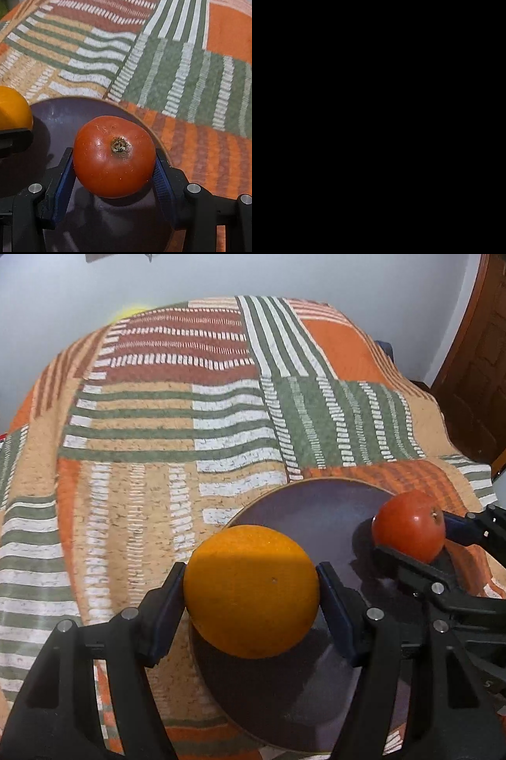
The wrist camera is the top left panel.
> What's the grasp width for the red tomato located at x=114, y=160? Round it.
2 inches, roughly.
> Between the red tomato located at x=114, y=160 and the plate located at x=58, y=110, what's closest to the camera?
Should be the red tomato.
